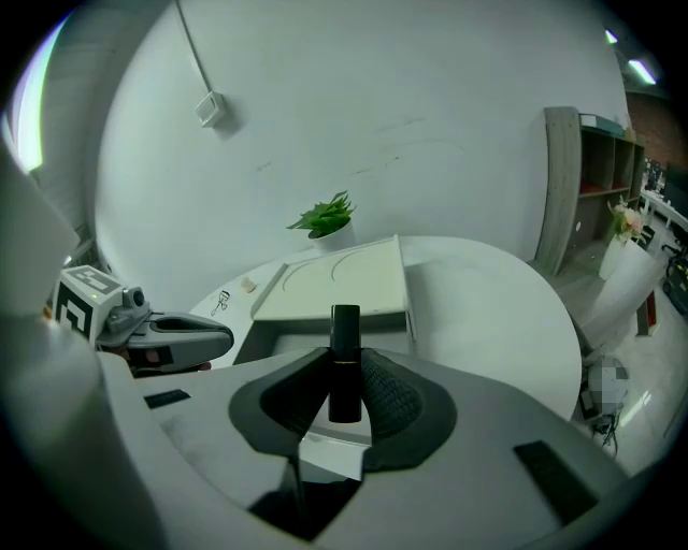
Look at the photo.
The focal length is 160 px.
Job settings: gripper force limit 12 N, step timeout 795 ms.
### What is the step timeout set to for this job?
The step timeout is set to 795 ms.

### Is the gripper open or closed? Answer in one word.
Closed

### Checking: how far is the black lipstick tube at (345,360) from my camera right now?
about 10.4 cm

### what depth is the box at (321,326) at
about 23.2 cm

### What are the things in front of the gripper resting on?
A round white table

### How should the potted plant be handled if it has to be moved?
Hold the pot and keep it upright

